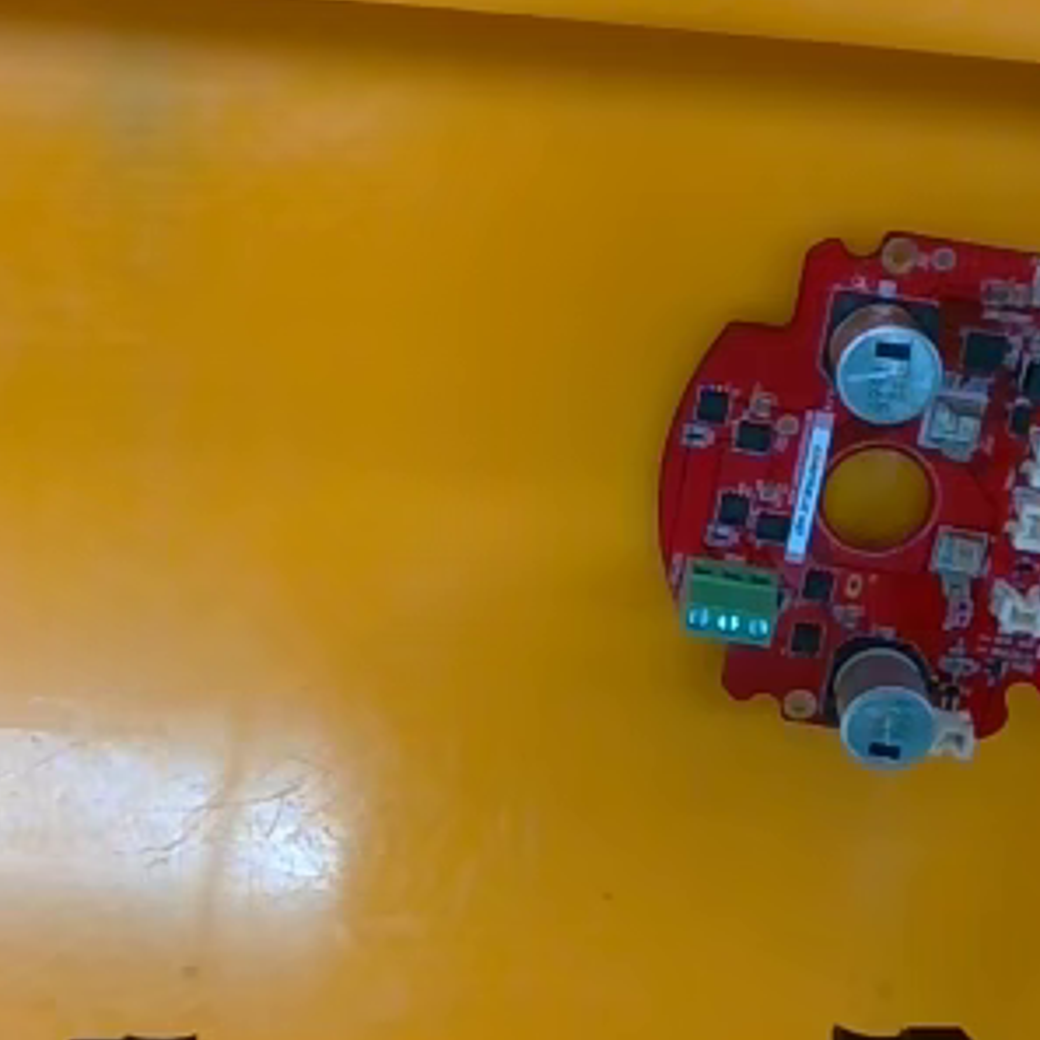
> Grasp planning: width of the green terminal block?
It measures about 1.6 cm.
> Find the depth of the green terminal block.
About 23.5 cm.
